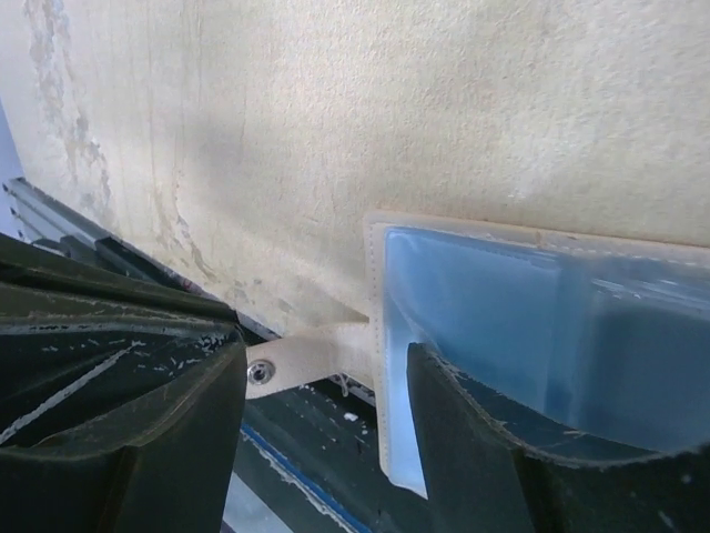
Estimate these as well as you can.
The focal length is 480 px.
distance from camera to pixel (395, 164) - 0.14 m
pixel (282, 86) depth from viewpoint - 0.17 m
which farther pixel (189, 171) vs pixel (683, 356) - pixel (189, 171)
depth of pixel (639, 255) - 0.10 m
distance camera to pixel (369, 400) - 0.19 m
